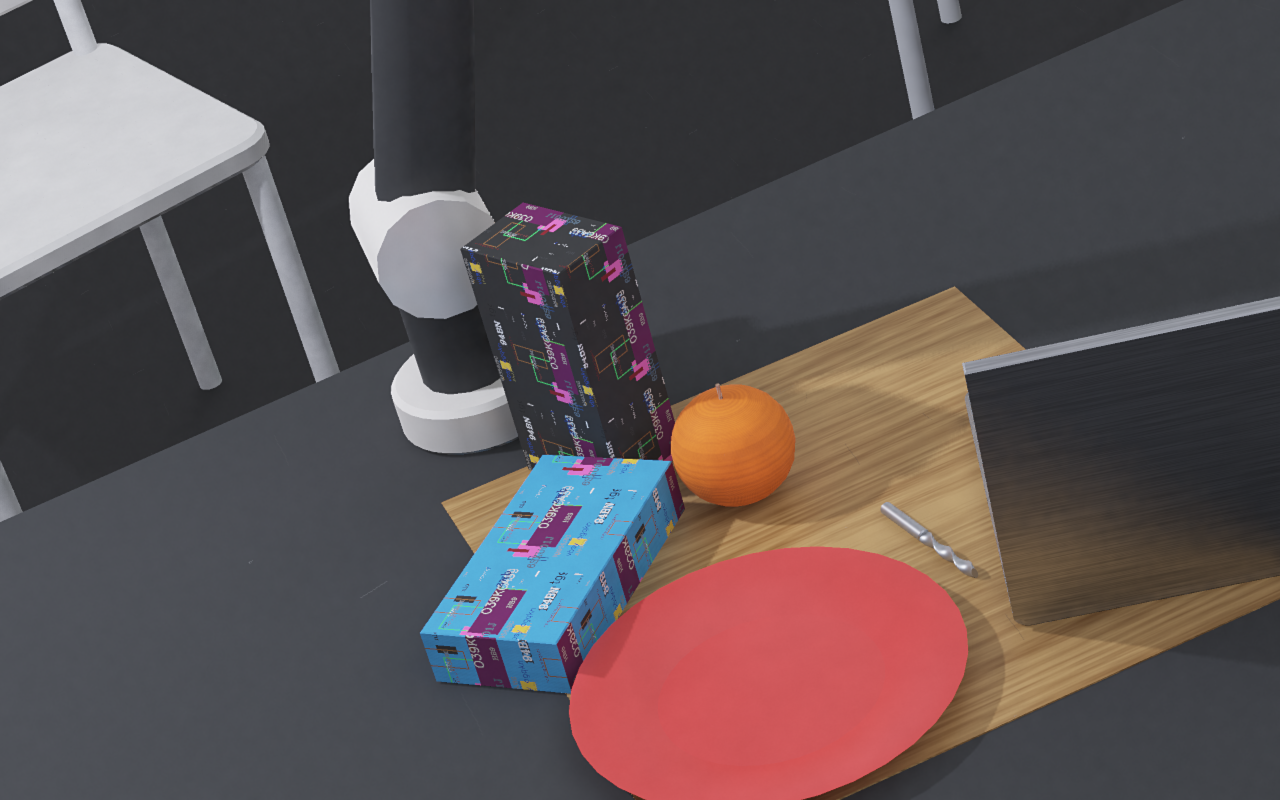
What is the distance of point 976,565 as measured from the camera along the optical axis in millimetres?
1639

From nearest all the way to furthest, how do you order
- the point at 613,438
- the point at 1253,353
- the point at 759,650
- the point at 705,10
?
1. the point at 1253,353
2. the point at 759,650
3. the point at 613,438
4. the point at 705,10

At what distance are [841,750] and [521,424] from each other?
382 millimetres

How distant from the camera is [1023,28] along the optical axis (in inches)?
147.79

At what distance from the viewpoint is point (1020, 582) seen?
155.2 centimetres

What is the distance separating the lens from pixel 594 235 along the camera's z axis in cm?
171.6

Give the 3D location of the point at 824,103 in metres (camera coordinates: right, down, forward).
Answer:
(0.240, -0.385, 3.709)

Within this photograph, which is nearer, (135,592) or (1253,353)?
(1253,353)

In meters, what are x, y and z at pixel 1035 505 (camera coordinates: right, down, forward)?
(0.208, 0.056, 1.503)

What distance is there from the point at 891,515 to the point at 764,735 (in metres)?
0.196

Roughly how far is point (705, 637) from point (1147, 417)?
31.1cm

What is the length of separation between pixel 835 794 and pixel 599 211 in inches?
84.87

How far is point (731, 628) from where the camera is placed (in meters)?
1.637

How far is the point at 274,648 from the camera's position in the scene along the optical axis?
173.5 cm

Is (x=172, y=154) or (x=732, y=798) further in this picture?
(x=172, y=154)

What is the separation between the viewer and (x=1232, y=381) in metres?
1.443

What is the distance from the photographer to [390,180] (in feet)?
5.868

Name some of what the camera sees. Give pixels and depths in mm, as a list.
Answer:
- plate (769, 676): 1592 mm
